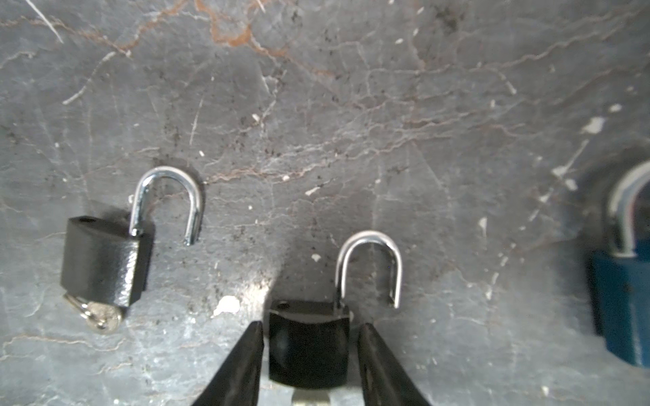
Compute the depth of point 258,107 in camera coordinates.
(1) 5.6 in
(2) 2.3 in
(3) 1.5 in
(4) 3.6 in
4
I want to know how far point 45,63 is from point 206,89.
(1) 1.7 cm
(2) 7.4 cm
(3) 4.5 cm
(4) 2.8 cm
2
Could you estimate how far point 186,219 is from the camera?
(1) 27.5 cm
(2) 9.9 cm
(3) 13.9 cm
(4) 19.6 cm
2
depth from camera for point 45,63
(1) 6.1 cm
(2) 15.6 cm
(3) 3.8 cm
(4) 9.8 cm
4
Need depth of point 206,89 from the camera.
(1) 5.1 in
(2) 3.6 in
2
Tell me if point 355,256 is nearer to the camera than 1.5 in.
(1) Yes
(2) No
2
